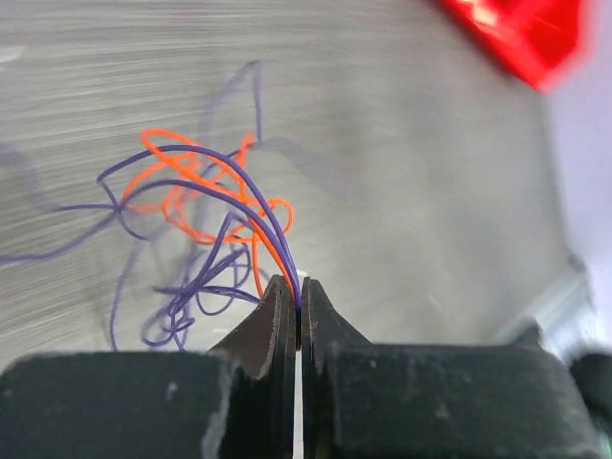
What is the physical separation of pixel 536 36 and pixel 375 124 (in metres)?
0.339

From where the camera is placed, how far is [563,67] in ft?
1.691

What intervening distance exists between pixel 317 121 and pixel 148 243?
0.177 metres

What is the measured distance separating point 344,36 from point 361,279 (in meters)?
0.228

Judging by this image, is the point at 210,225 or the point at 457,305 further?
the point at 457,305

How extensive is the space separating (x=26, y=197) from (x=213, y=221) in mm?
115

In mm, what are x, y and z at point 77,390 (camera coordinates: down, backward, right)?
(13, -31, -18)

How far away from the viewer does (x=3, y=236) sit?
21.8 cm

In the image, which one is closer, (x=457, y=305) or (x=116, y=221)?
(x=116, y=221)

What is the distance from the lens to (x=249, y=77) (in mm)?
310

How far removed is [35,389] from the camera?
31 mm

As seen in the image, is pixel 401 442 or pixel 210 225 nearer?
pixel 401 442

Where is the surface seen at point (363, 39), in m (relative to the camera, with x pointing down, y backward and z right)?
(-0.183, -0.384, 0.056)

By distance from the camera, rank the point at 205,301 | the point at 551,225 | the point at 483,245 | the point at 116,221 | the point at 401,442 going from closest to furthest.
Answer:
1. the point at 401,442
2. the point at 116,221
3. the point at 205,301
4. the point at 483,245
5. the point at 551,225

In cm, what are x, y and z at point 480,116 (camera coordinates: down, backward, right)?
(-14.3, -49.9, 22.1)

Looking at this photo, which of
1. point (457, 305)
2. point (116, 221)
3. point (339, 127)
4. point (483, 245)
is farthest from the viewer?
point (483, 245)

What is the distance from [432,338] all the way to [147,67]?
0.375 meters

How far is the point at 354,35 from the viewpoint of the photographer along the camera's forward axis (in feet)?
1.238

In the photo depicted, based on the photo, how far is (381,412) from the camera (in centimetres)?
3.0

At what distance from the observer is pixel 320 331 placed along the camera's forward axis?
0.087 m

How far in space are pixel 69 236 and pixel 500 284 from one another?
49.3 centimetres

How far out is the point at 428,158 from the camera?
43.7 cm

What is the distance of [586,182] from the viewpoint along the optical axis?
64.3 cm
